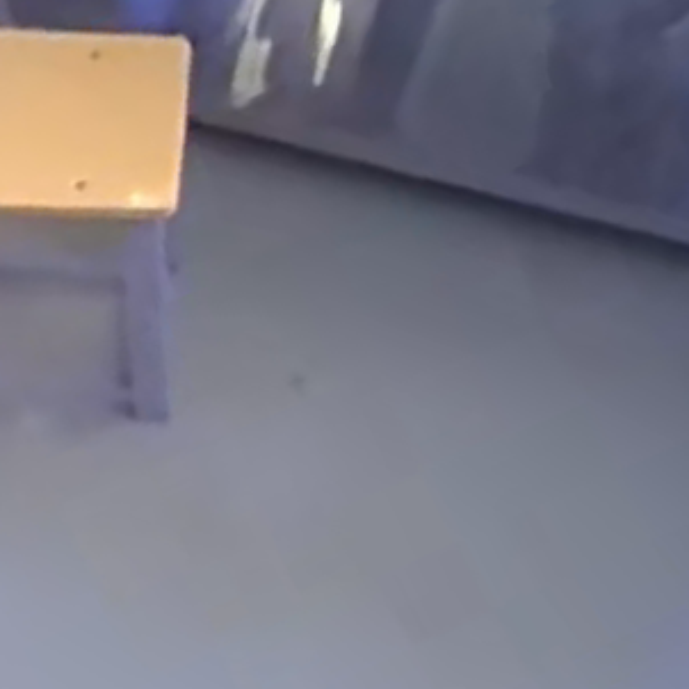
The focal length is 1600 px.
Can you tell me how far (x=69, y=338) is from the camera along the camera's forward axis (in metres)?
1.862

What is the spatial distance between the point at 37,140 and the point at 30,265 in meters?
0.321

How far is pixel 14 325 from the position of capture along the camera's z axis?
188.4cm

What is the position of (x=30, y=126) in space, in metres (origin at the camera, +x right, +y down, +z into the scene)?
(-0.321, -0.222, 1.673)

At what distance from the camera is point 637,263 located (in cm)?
203.3

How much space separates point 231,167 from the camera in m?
2.168

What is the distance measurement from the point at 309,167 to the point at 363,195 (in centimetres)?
8.1

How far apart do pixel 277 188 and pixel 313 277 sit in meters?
0.142

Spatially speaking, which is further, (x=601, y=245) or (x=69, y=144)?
(x=601, y=245)

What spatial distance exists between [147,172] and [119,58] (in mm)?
182

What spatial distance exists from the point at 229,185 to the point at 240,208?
0.129 ft

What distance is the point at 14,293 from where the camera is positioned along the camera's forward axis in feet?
6.091

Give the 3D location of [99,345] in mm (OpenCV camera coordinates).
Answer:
(-280, 2, 1849)

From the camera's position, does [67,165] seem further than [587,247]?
No

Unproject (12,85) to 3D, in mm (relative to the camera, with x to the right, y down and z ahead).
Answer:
(-345, -268, 1705)

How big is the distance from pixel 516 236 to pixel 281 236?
32.9 cm

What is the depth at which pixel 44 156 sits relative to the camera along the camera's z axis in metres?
1.640

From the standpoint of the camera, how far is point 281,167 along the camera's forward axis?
214.5cm

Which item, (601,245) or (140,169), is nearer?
(140,169)

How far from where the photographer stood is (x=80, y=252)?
1840mm

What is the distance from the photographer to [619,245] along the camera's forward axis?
2028mm
